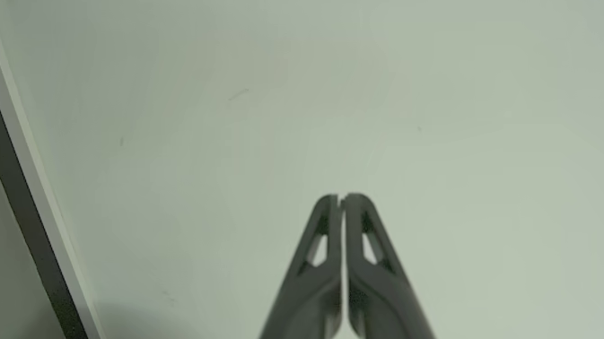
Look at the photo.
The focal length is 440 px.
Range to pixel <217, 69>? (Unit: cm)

It's 56.7 cm away.

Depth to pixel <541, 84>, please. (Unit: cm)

Somewhere near 54.2 cm.

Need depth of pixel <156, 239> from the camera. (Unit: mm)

Maybe 708 mm.

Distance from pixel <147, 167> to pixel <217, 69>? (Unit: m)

0.186 m

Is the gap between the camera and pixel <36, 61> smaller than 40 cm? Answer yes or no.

no

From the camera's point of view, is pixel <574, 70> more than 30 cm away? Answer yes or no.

yes

